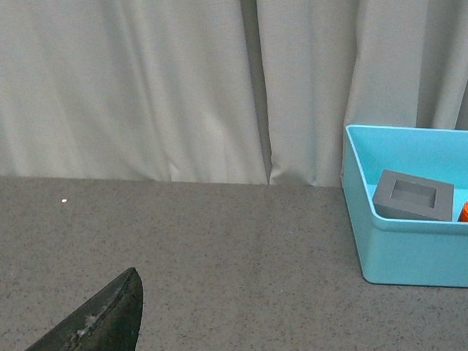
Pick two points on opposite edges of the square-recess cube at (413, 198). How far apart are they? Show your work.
Actual size: about 9.0 cm
Endpoints: (376, 191), (452, 206)
Size in pixels = sqrt((452 - 376)^2 + (206 - 191)^2) = 77 px
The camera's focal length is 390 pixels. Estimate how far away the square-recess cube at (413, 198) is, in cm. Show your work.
Distance from the camera = focal length * actual size / size in pixels = 390 * 9.0 / 77 = 45.6 cm
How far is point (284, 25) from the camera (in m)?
0.498
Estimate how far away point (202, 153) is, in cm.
63.3
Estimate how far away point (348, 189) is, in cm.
58.0
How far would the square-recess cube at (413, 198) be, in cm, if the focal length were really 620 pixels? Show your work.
Distance from the camera = focal length * actual size / size in pixels = 620 * 9.0 / 77 = 72.5 cm
